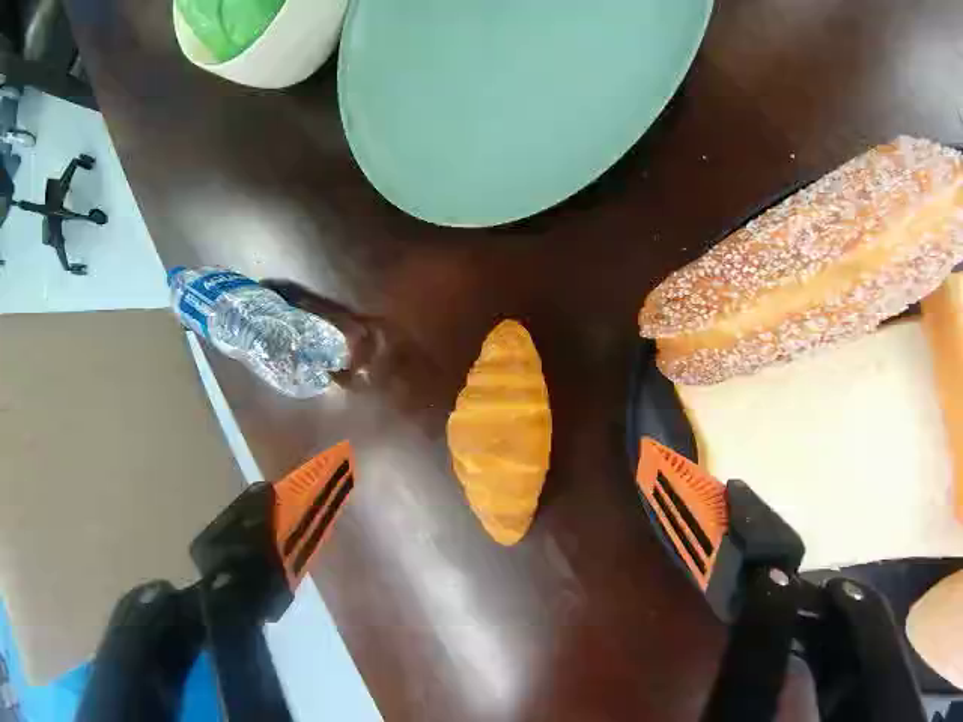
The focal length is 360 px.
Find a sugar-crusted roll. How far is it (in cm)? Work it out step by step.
Position in the image: (805, 271)
Edge pixels: (778, 204), (855, 335)
Apparent size = √((855 − 778)² + (335 − 204)²) = 152 px
True size ≈ 5.8 cm
Distance from the camera = focal length × true size ÷ apparent size = 360 × 5.8 ÷ 152 = 13.7 cm
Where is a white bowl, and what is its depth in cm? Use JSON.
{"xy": [297, 45], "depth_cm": 25.9}
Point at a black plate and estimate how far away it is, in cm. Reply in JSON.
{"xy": [647, 406], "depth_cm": 20.5}
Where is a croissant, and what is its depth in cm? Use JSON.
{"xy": [501, 432], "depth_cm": 20.6}
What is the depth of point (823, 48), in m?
0.17
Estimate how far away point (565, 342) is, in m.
0.23
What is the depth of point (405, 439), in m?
0.28
